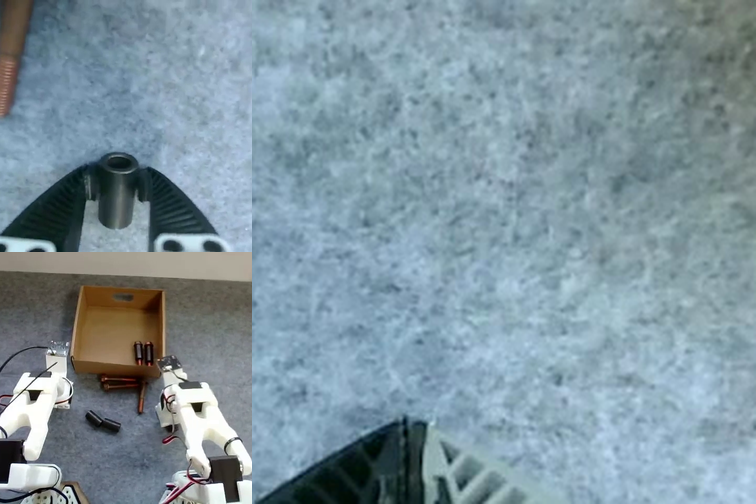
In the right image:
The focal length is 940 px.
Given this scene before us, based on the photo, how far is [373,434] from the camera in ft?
0.337

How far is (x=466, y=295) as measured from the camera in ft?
0.333

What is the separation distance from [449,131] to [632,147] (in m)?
0.019

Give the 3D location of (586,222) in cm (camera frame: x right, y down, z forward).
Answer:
(0.9, -0.3, 10.0)

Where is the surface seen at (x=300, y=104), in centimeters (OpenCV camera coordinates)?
(-2.1, -1.5, 9.6)

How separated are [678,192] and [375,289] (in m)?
0.034

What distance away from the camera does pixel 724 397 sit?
10.8 cm

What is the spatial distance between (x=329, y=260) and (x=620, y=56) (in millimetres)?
37

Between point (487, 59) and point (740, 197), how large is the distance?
0.102ft

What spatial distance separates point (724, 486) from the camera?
10.9cm

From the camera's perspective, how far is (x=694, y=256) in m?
0.105

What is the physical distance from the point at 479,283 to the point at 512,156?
0.046 feet

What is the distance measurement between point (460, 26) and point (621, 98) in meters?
0.018

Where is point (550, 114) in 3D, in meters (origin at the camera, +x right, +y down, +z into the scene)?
(0.005, -0.014, 0.098)

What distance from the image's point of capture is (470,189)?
99 mm

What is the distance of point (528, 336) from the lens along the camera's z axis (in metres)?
0.103

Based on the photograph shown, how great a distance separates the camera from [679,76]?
9.7 centimetres

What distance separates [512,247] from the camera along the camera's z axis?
0.101 m
